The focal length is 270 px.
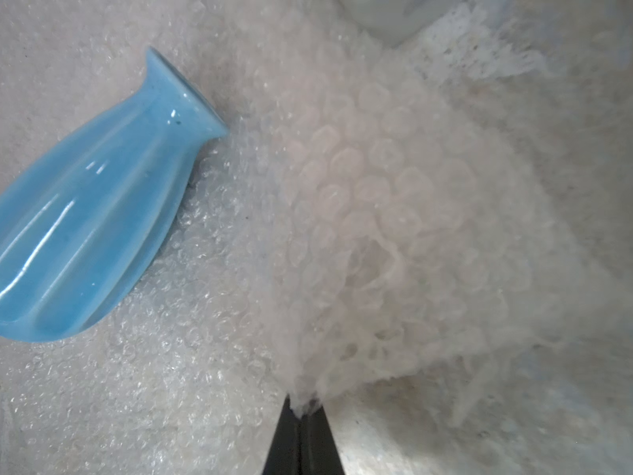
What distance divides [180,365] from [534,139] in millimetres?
177

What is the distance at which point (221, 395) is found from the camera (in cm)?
12.7

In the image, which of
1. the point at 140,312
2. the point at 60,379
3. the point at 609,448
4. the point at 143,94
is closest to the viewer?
the point at 609,448

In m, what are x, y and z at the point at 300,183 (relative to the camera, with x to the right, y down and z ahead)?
(-0.007, -0.021, 0.113)

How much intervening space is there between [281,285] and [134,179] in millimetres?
73

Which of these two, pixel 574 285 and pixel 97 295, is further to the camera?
pixel 97 295

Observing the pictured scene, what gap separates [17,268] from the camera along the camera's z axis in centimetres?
9.6

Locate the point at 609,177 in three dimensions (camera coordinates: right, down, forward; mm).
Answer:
(88, -17, 86)

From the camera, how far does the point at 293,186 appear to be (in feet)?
0.376

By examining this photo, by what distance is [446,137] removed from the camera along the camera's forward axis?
0.100 m

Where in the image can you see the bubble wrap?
(385,214)

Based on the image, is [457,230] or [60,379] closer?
[457,230]

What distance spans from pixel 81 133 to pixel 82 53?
4.48 inches

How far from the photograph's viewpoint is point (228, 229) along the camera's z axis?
0.127m

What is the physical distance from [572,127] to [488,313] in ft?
0.198

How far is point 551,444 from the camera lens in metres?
0.087

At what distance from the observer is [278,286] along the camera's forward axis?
0.118m

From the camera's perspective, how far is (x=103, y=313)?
119 mm
